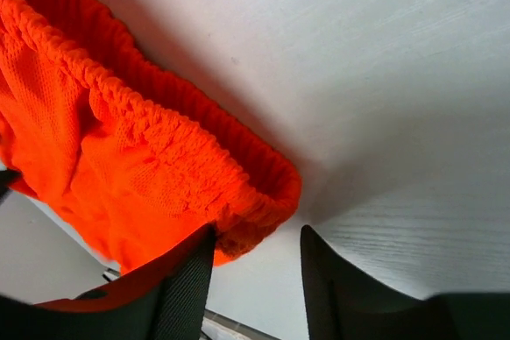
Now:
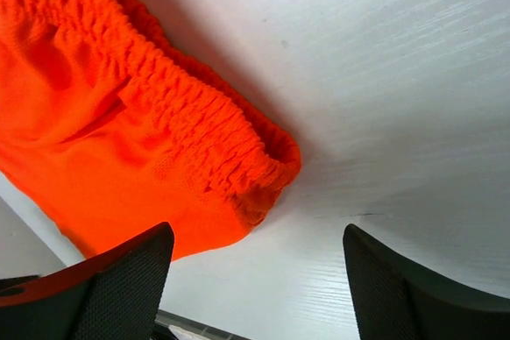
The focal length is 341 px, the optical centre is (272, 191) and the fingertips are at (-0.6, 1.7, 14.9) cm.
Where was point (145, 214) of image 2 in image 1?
[129, 222]
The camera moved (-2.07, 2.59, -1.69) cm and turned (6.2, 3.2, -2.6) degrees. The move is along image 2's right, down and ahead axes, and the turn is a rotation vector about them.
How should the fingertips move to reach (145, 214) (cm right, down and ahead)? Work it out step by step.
In image 1: (129, 222)
Lens distortion: small
Corrected for the turn = (129, 222) rotated by (-6.2, -3.2, 2.6) degrees = (101, 254)
Parallax in x = 101 - 145 = -44 px
Pixels from centre = 101 - 272 = -171 px
Depth = (focal length * move right - pixels from centre * move ahead) / parallax = (341 * (-2.07) - (-171) * (-1.69)) / (-44) = (-705.87 - 288.99) / (-44) = -994.86 / (-44) = 22.6 cm
Right of the camera = (x - centre x) * depth / focal length = (145 - 272) * 22.6 / 341 = -8.4 cm
Down from the camera = (y - centre y) * depth / focal length = (214 - 191) * 22.6 / 341 = 1.5 cm
From the fingertips = (right, down, depth) - fingertips = (-8.4, 1.5, 22.6) - (-0.6, 1.7, 14.9) = (-7.8, -0.2, 7.7) cm
If I closed now, would that point be between the fingertips? no
